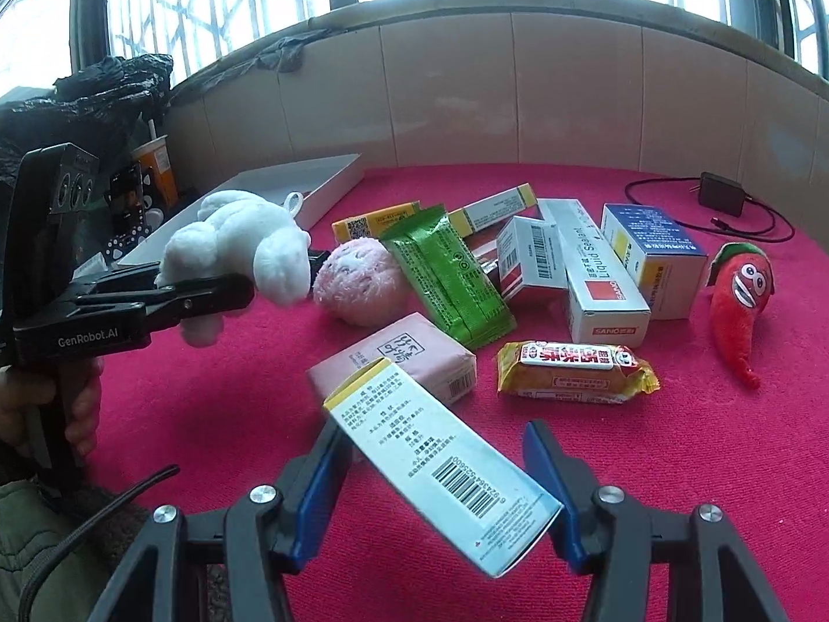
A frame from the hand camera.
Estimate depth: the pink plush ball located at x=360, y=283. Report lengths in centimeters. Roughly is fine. I'd say 22 cm.
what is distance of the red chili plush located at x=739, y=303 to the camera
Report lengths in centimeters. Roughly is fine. Around 17 cm.
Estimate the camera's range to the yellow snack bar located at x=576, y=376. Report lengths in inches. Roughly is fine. It's about 6 in away.
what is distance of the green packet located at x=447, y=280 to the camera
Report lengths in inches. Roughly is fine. Close to 8 in.
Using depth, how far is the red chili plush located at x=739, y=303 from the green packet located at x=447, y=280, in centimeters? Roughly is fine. roughly 19 cm
